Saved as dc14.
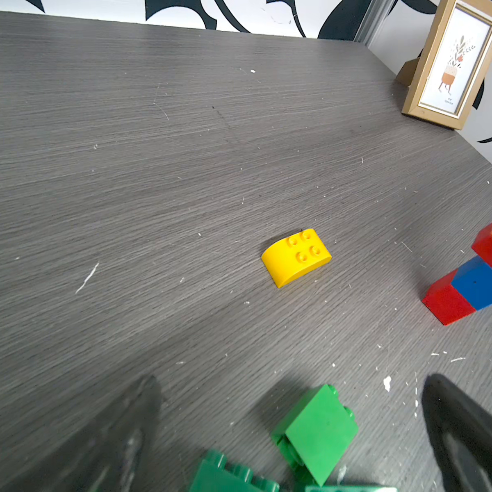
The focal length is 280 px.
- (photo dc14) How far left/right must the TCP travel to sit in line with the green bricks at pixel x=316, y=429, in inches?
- 0.7 inches right.
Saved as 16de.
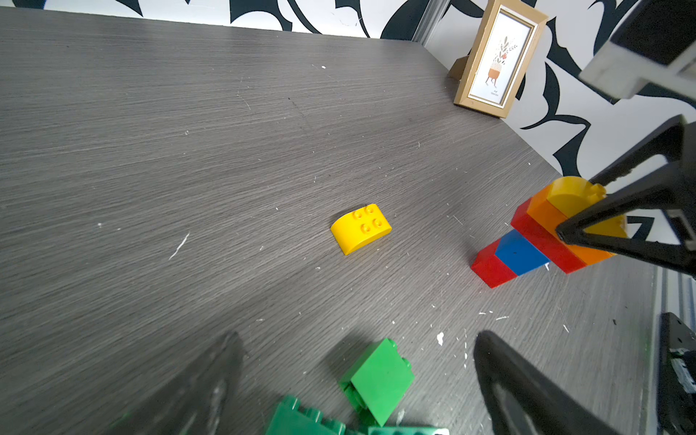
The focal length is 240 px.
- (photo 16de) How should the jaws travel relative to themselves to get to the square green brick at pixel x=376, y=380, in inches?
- 0.6 inches right; 3.2 inches down; 1.4 inches forward.
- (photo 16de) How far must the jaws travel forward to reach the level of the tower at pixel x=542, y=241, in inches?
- 4.8 inches.
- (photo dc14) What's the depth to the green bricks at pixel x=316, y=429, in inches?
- 6.4 inches.
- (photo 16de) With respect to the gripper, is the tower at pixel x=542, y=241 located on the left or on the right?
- Right.
